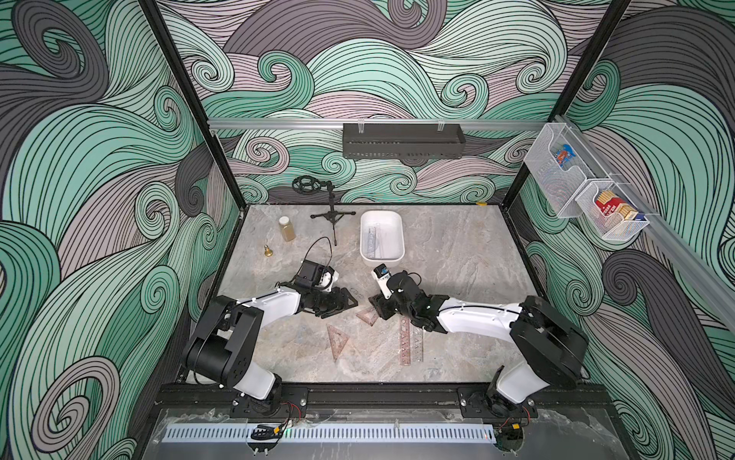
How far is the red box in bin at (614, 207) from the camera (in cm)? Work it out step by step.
Edge pixels: (598, 195), (629, 219)
Actual size ≈ 8.8 cm
Size in the image = √((629 - 598)² + (219 - 195)²) = 39 px
Focal length ≈ 280 px
Depth = focal length · actual size / size in the image = 280 · 8.8 / 39 = 63.2 cm
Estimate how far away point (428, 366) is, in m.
0.815
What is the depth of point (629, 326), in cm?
71.0
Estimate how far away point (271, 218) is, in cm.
119.3
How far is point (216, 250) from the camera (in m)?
1.073
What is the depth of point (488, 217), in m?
1.202
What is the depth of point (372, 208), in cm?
123.1
